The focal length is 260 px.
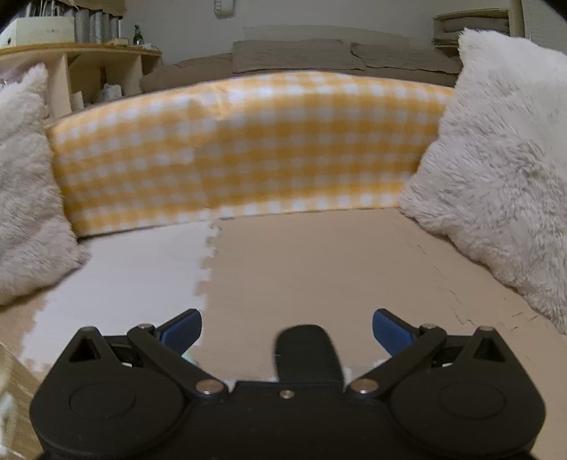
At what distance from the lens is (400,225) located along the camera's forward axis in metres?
0.39

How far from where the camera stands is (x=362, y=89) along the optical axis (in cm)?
30.9

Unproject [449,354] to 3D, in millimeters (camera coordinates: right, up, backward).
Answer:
(56, -38, -74)

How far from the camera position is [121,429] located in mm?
35

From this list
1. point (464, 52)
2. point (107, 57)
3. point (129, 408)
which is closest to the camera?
point (129, 408)

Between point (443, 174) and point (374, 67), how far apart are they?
126.8 cm

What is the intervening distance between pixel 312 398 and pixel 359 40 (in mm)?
2005

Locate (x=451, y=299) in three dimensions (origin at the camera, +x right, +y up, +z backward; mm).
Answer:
(188, -62, -262)

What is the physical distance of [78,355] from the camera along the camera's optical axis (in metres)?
0.06

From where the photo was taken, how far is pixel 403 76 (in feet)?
3.90

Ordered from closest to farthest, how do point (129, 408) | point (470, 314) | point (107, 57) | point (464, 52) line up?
point (129, 408) < point (470, 314) < point (464, 52) < point (107, 57)

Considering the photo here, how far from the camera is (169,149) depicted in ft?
1.08

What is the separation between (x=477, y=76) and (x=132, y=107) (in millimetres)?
499

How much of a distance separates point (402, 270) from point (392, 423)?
291 mm

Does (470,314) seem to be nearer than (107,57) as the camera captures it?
Yes

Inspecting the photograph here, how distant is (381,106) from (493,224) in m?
0.22

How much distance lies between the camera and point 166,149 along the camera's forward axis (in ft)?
1.08

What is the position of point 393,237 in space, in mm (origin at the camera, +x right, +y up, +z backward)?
(151, 12, -364)

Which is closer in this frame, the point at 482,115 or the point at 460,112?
the point at 482,115

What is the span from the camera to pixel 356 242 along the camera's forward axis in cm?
36.1

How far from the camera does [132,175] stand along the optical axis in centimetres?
34.8

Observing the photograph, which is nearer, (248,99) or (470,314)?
(470,314)

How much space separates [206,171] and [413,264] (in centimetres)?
31.6
